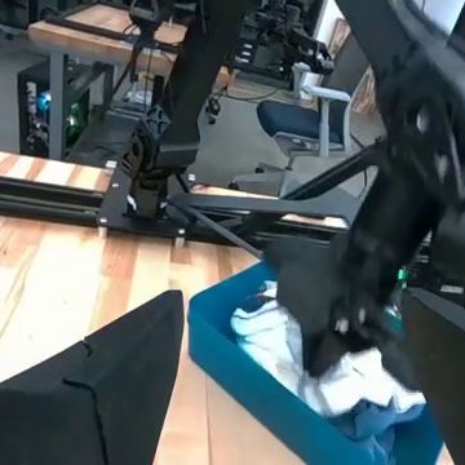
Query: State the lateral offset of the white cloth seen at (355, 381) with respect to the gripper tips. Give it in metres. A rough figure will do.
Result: Estimate: 0.07 metres right.
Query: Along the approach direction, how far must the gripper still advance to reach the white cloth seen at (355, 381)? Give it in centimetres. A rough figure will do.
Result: Roughly 21 centimetres.
